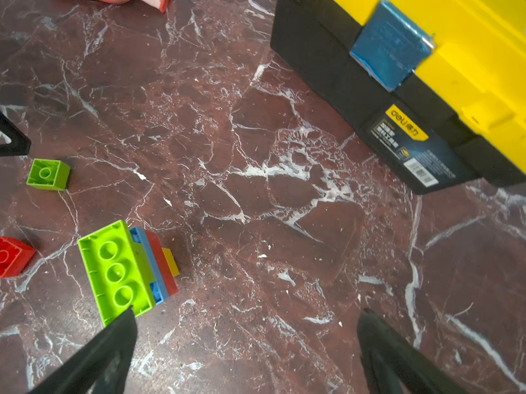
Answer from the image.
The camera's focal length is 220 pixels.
Poking the red lego brick seen at (9, 255) so it moves away from the image's vertical centre line: right or left side?
1) right
2) left
Answer:
1
If horizontal pixel positions are counted from the image's left edge, is the square lime-green brick seen at (48, 175)'s value smaller or larger than the gripper's?
1) larger
2) smaller
Answer:
2
Would the red lego brick seen at (9, 255) survive a crop that discards the left half of the image?
1) yes
2) no
Answer:
2
